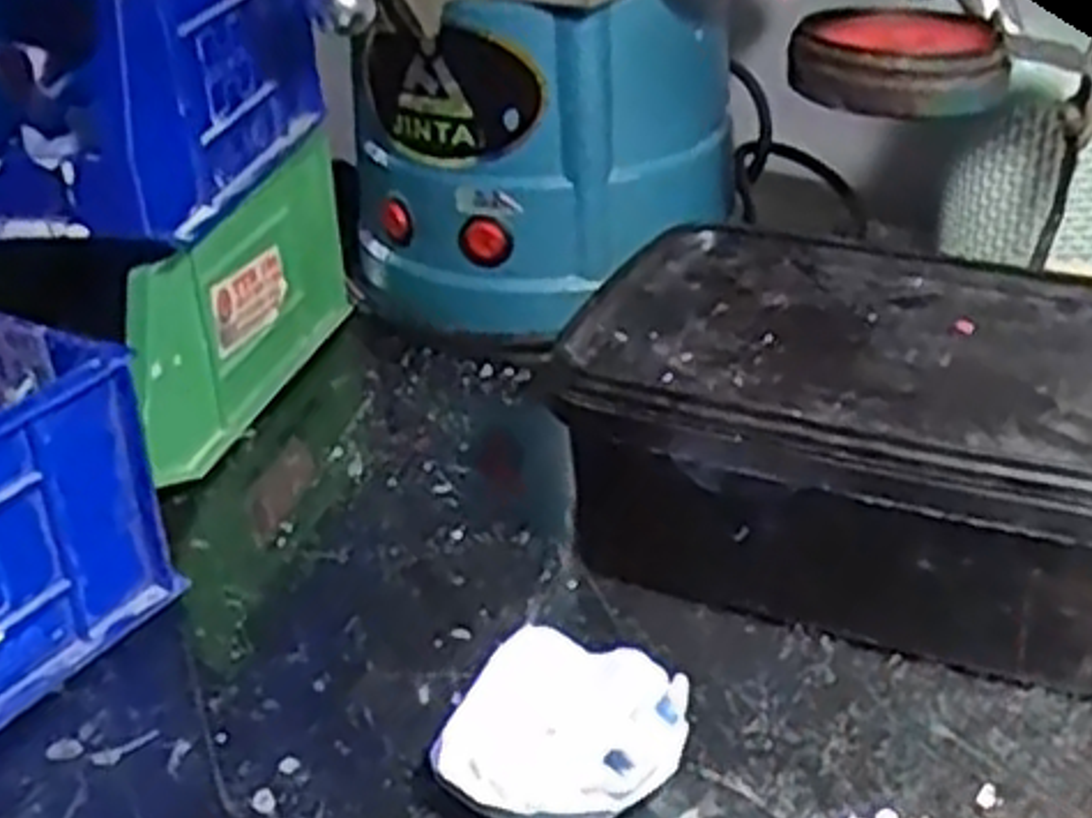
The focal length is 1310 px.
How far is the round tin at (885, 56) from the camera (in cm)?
46.1
